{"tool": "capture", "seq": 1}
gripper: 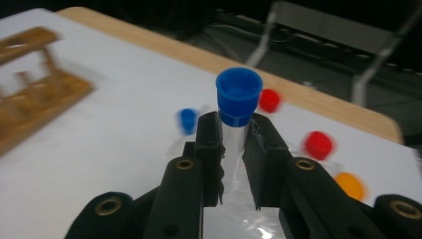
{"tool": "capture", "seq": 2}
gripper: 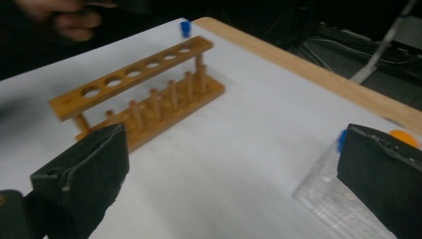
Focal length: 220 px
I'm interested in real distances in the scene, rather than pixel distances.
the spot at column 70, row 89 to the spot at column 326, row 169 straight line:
42.9 cm.
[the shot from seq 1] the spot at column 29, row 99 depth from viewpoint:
29.3 cm.
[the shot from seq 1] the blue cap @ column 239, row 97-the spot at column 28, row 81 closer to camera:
The blue cap @ column 239, row 97.
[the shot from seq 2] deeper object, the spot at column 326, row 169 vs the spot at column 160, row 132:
The spot at column 160, row 132.
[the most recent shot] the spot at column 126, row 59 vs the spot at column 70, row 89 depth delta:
7.5 cm.
